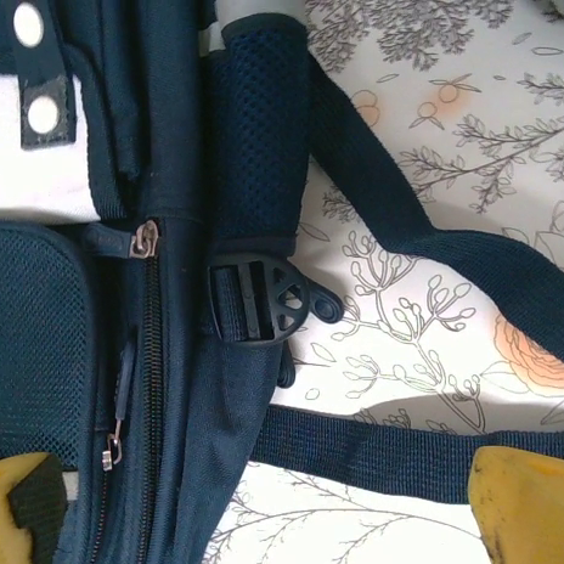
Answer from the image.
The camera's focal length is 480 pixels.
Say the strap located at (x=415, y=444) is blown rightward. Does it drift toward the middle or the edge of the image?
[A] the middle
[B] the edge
[B]
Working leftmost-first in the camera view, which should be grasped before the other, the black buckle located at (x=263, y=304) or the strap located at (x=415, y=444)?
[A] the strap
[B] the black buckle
[B]
